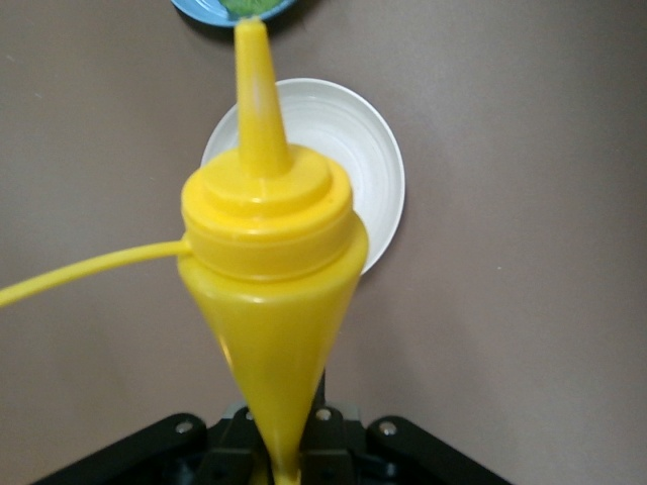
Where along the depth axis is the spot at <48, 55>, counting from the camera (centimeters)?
43.8 cm

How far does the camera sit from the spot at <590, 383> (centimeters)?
33.0 cm

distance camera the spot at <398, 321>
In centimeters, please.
36.6 cm

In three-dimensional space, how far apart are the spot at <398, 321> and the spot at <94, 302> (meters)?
0.344 m

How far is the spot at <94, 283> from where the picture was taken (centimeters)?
44.5 cm

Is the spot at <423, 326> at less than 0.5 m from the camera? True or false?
True

